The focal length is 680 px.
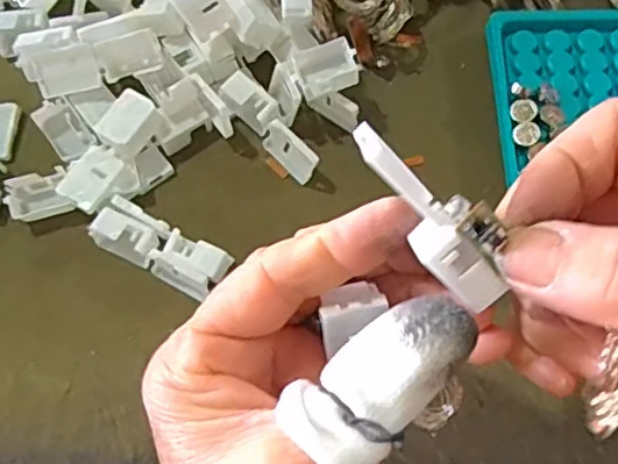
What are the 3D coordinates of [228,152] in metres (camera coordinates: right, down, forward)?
(-0.037, -0.036, 0.312)

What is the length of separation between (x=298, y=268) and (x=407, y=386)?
4.2 cm

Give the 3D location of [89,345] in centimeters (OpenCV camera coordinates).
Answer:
(-9.1, 4.7, 28.1)

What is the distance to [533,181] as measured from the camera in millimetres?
166

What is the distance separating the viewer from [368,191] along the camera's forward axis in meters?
0.304

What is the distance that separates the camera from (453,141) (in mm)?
310

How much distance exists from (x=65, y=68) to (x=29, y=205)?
62mm

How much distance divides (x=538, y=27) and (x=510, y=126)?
0.058 m

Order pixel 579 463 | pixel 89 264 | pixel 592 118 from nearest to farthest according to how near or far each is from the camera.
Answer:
pixel 592 118, pixel 579 463, pixel 89 264

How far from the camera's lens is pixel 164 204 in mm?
303

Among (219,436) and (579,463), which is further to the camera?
(579,463)

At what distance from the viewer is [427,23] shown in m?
0.335

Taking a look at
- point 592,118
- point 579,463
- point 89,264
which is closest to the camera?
point 592,118

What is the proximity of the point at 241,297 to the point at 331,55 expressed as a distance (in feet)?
0.500

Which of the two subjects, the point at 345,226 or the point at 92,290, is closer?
the point at 345,226

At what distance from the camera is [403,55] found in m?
0.327

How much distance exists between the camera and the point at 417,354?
15.9cm

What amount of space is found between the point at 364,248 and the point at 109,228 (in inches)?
5.68

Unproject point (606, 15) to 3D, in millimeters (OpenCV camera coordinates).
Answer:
(141, -102, 319)

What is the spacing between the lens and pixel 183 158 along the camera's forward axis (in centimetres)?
31.0

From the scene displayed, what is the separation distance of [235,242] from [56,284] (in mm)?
78

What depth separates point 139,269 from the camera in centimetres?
29.1
